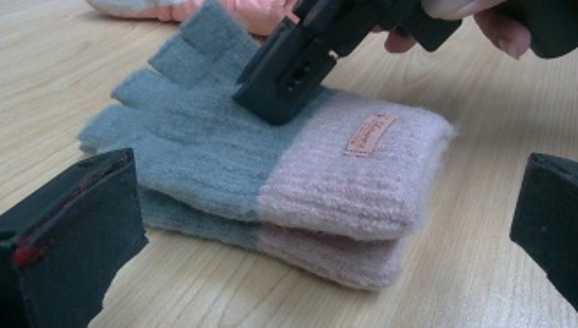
pixel x=48, y=124 observed depth:
207 mm.
nearest to cam (pixel x=215, y=219|pixel x=235, y=30):
Pixel x=215, y=219.
nearer the camera, pixel x=85, y=50 or pixel x=437, y=281:
Pixel x=437, y=281.
distance from camera to pixel x=196, y=240:
152 mm.
d(pixel x=196, y=240, pixel x=48, y=124):
122 mm.
camera depth of pixel x=157, y=300:
133 mm.
